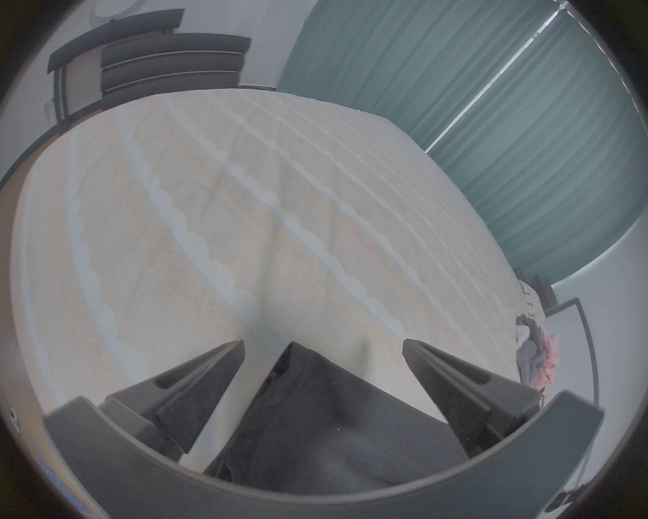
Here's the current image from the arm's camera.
Prompt: what is distance of the surface at x=273, y=279 to the camera
[mm]
Response: 124mm.

Prompt: what is distance of the surface at x=302, y=254 to the camera
[mm]
Response: 146mm.

Prompt: what is distance of the surface at x=319, y=181 to the camera
[mm]
Response: 205mm.

